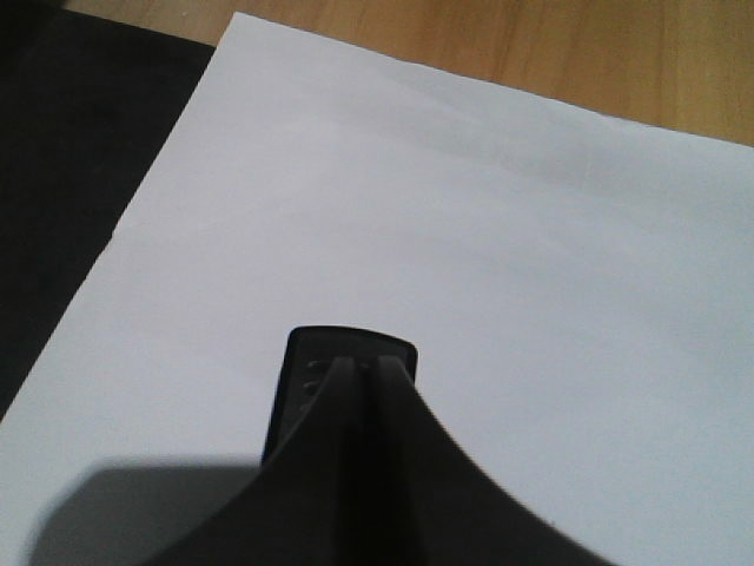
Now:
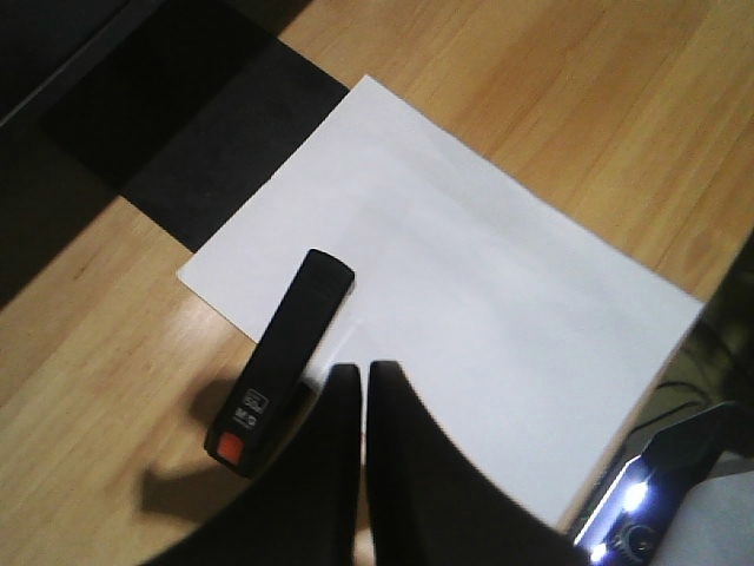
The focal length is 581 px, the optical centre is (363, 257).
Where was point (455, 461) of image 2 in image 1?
on the gripper
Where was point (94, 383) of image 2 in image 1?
out of view
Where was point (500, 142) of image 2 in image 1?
[504, 54]
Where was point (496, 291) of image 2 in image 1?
[638, 296]
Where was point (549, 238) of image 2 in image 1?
[668, 174]
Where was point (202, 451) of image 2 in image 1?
out of view
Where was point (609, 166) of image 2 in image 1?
[686, 40]
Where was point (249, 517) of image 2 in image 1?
on the gripper
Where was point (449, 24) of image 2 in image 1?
out of view
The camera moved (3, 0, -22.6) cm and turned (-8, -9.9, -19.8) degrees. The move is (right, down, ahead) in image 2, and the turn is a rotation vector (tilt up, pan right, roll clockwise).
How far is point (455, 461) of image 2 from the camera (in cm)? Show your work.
In image 1: it moves with the camera, so can't triangulate
Depth ≈ 8.0 cm
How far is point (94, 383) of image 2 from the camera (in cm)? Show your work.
In image 1: out of view, so can't triangulate
Depth ≈ 40.5 cm
